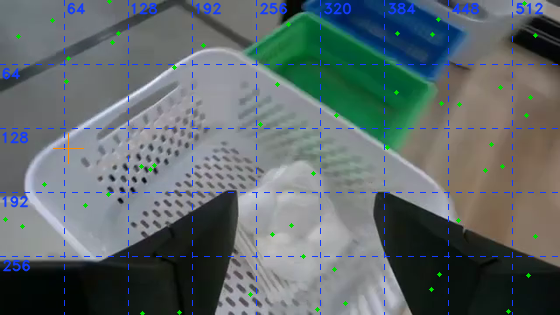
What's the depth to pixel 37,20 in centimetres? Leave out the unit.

135.1

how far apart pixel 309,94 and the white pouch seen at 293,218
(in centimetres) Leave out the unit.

17.0

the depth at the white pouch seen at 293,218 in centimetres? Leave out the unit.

17.0

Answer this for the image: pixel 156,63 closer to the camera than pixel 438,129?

No

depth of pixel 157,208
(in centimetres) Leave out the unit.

21.2

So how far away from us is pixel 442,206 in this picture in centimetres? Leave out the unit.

15.9

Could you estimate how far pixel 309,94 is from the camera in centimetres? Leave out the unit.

30.2

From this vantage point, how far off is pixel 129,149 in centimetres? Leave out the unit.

18.8

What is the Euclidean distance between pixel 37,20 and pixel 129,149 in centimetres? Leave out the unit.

171.7

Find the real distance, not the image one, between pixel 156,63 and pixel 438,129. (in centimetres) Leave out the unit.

132.9

